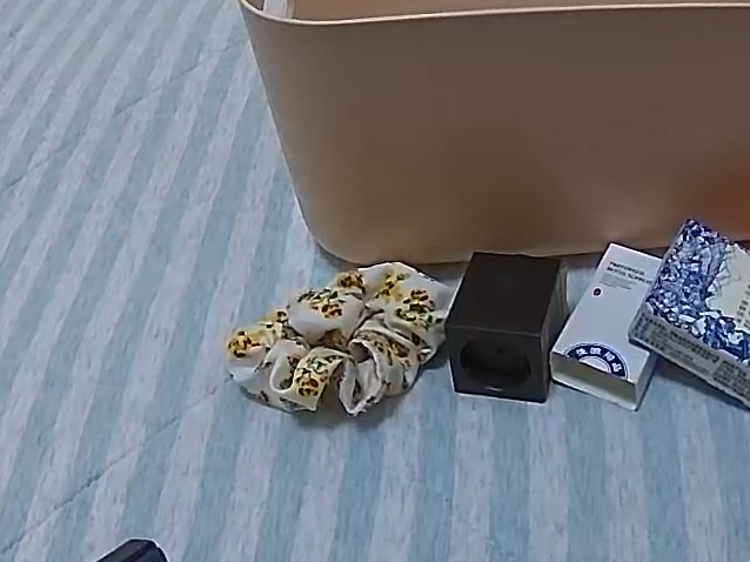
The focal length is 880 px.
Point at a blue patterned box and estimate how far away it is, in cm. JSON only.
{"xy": [737, 321], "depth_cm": 27.4}
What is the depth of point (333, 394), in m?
0.30
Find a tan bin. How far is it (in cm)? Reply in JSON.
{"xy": [625, 127], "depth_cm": 27.9}
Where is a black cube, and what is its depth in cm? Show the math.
Location: (504, 329)
Opposite edges: (497, 398), (513, 254)
Apparent size = sqrt((513 - 497)^2 + (398 - 254)^2) = 145 px
Real size ≈ 4.9 cm
Distance = focal length * real size / apparent size = 880 * 4.9 / 145 = 29.7 cm
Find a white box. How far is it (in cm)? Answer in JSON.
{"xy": [608, 345], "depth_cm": 28.9}
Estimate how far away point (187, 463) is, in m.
0.28
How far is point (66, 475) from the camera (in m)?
0.28
